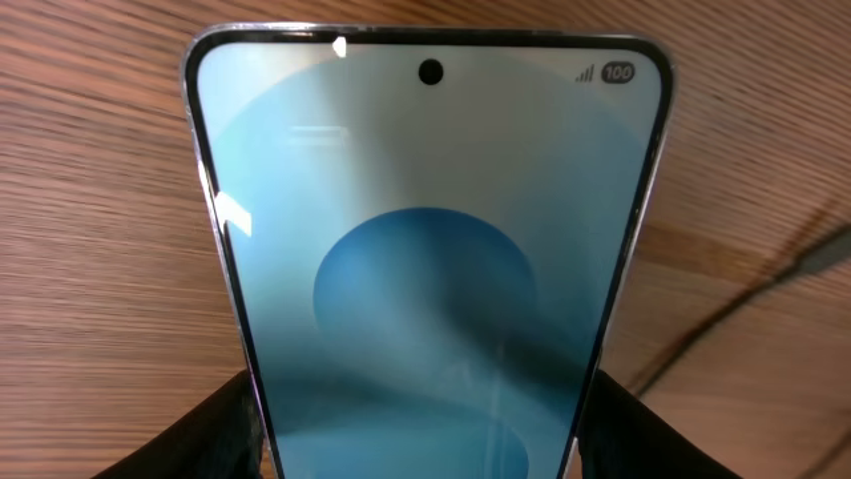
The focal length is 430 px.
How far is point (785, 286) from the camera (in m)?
0.21
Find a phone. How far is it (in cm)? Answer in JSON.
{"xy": [427, 157], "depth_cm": 6.5}
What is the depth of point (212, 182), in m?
0.07
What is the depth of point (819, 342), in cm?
24.3
